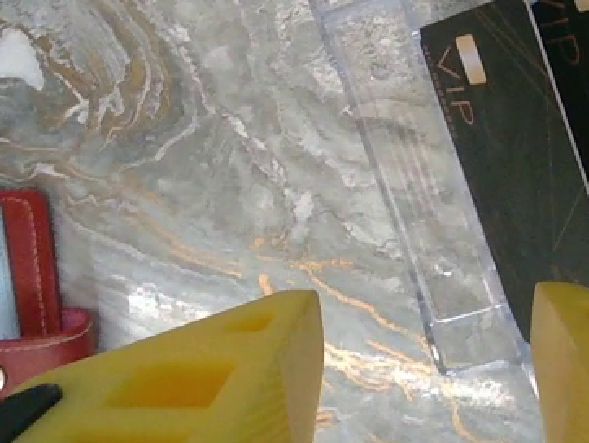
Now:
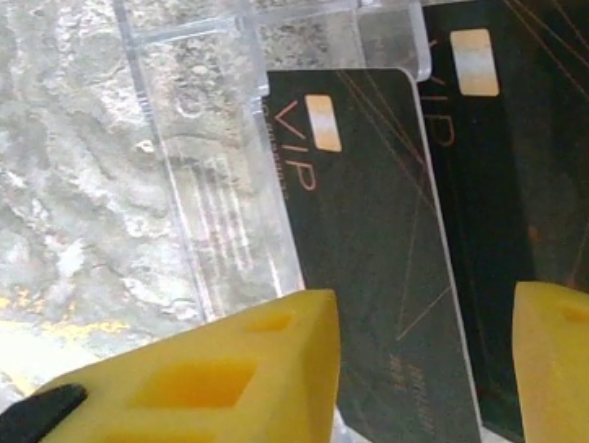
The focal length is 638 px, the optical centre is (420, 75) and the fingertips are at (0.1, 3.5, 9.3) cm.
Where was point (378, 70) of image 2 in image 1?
[500, 0]
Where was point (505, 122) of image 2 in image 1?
out of view
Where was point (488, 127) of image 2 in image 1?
out of view
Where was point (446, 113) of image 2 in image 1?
[570, 33]
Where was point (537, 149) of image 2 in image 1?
out of view
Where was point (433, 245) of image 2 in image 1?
[569, 157]
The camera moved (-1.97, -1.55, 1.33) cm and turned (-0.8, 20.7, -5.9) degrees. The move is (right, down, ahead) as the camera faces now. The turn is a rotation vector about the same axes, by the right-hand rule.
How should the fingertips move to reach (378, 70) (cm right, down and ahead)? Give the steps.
In image 1: (500, 0)
Lens distortion: small
With the camera's turn undone = (500, 0) rotated by (0.8, -20.7, 5.9) degrees = (275, -14)
Shift in x = 275 − 378 = -103 px
Pixels from centre = 275 − 420 = -145 px
Depth = (focal length × move right − pixels from centre × move ahead) / shift = (638 × (-1.97) − (-145) × 1.33) / (-103) = (-1256.86 − (-192.85)) / (-103) = -1064.01 / (-103) = 10.3 cm
Right of the camera = (x − centre x) × depth / focal length = (378 − 420) × 10.3 / 638 = -0.7 cm
Down from the camera = (y − centre y) × depth / focal length = (70 − 75) × 10.3 / 638 = -0.1 cm
From the fingertips = (right, down, depth) − fingertips = (-0.7, -0.1, 10.3) − (0.1, 3.5, 9.3) = (-0.8, -3.6, 1.0) cm
Between the fingers? no
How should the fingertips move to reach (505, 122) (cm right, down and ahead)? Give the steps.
In image 1: out of view, so can't triangulate
Estimated depth ≈ 10.1 cm
Right of the camera = (x − centre x) × depth / focal length = (505 − 420) × 10.1 / 638 = 1.3 cm
Down from the camera = (y − centre y) × depth / focal length = (122 − 75) × 10.1 / 638 = 0.7 cm
From the fingertips = (right, down, depth) − fingertips = (1.3, 0.7, 10.1) − (0.1, 3.5, 9.3) = (1.2, -2.8, 0.8) cm
Between the fingers? no
